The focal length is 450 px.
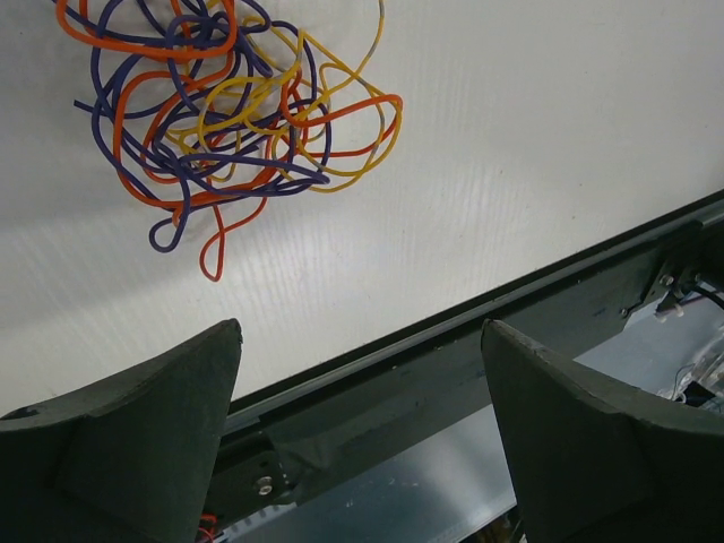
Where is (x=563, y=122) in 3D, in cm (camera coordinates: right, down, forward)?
(11.9, -9.4, 25.2)

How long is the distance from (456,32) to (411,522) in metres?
0.548

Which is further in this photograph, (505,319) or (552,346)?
(552,346)

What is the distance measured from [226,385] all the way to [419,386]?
9.69 inches

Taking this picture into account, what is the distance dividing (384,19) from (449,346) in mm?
242

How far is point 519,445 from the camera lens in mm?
114

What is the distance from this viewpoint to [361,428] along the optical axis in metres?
0.352

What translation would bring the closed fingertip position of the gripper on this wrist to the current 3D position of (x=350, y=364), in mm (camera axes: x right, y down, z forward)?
(-3, 37, 154)

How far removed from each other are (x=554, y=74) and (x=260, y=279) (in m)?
0.185

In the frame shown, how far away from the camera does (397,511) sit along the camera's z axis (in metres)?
0.506

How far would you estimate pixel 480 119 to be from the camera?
0.726ft

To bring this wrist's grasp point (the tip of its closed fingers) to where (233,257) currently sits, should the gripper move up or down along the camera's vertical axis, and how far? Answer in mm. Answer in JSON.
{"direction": "up", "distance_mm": 30}

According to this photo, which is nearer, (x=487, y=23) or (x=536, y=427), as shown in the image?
(x=536, y=427)

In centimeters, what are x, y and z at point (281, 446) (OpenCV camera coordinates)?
(-5.4, 11.4, 31.4)

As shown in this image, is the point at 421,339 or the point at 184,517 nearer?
the point at 184,517

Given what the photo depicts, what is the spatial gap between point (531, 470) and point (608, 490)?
0.035 m

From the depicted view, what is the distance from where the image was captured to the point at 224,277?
20.9cm

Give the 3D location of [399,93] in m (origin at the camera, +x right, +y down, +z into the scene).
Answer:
(0.019, -0.083, 0.191)

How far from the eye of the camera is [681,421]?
0.066 metres

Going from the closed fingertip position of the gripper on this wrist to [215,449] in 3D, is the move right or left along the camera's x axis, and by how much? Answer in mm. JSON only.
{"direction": "left", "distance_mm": 38}

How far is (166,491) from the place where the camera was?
0.313 feet

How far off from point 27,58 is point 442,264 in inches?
8.70

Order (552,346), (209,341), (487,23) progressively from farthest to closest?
(552,346)
(487,23)
(209,341)

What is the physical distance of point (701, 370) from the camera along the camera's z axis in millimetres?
883

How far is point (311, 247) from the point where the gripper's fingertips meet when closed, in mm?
84

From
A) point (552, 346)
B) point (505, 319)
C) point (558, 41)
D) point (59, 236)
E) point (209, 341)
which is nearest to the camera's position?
point (209, 341)

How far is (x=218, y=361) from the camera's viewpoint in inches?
5.00
